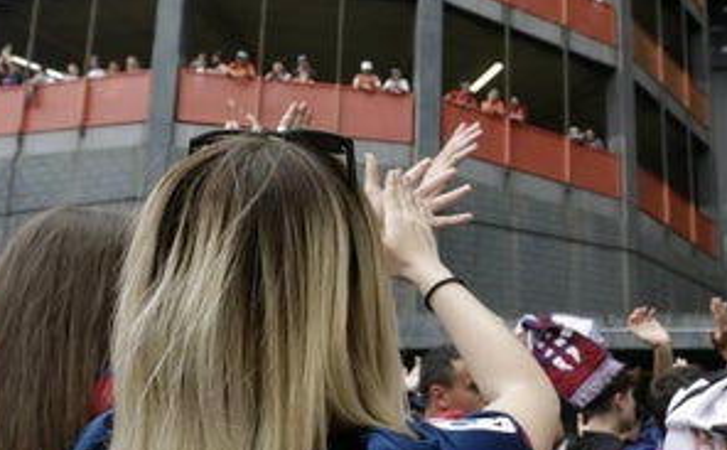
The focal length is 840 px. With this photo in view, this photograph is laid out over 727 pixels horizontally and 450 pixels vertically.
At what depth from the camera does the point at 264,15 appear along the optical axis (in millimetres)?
16327

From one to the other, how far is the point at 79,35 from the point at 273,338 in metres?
19.3

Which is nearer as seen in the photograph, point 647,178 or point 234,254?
point 234,254

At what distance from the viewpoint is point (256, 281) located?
1.32 metres

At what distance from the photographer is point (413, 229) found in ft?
6.09

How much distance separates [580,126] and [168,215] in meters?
20.7

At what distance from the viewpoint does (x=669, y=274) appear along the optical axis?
1826 cm

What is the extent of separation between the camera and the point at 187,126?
15976 mm

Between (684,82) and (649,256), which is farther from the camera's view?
(684,82)

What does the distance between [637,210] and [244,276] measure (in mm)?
17435

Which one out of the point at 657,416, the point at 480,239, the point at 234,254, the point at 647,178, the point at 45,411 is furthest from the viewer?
the point at 647,178

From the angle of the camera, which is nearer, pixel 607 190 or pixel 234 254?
pixel 234 254

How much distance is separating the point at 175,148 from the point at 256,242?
14898mm

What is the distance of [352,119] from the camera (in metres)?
16.2

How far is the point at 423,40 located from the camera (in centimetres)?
1657

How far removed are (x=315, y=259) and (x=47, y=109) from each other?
16677mm

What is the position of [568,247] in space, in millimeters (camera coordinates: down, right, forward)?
(436, 4116, 16512)

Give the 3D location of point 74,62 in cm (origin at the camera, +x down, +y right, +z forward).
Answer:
(-357, -628, 2032)

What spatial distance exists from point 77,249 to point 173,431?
0.69 m

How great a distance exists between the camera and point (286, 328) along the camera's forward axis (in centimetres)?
128

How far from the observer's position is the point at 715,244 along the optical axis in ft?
68.0

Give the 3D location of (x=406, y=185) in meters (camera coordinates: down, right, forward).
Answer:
(-0.09, 0.11, 2.00)

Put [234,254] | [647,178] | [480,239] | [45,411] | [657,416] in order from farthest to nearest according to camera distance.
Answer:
1. [647,178]
2. [480,239]
3. [657,416]
4. [45,411]
5. [234,254]
